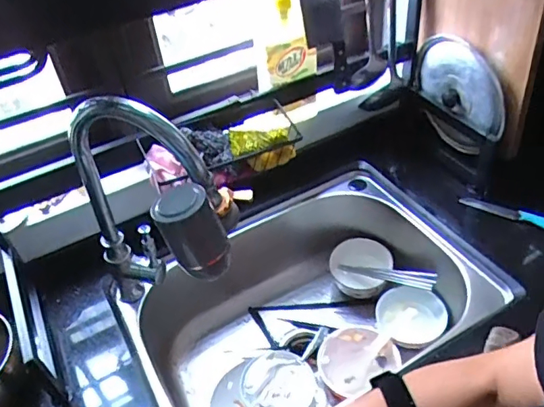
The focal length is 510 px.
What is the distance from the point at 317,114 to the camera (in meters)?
0.965

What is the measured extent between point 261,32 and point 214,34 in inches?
6.34

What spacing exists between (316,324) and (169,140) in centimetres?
56.5

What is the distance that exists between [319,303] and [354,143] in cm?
34.4

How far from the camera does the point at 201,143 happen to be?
0.816 meters

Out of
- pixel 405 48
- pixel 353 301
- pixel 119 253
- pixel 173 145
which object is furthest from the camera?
pixel 353 301

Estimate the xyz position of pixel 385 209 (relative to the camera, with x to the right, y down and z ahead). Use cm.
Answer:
(22.5, 1.3, 100.0)

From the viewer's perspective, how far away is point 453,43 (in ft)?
2.859

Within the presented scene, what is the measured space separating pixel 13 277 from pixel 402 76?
768 millimetres

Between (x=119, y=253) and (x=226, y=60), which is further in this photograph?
(x=226, y=60)

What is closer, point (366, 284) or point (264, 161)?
point (264, 161)

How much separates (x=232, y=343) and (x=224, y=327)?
45 millimetres

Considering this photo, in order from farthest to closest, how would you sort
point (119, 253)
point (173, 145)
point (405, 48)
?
point (405, 48) → point (119, 253) → point (173, 145)

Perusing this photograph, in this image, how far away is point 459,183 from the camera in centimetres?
97.2

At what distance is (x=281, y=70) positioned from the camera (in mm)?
863

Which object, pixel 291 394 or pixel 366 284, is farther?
pixel 366 284

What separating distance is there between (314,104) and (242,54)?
0.162 metres

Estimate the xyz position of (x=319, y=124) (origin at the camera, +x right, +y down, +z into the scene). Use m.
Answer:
(0.093, -0.156, 0.993)

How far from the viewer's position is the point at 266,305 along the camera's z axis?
1047 millimetres

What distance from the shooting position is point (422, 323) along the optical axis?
943 mm

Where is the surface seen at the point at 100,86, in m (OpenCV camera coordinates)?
(-0.283, -0.194, 0.837)

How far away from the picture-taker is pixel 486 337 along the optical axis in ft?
2.451

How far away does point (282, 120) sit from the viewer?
34.61 inches
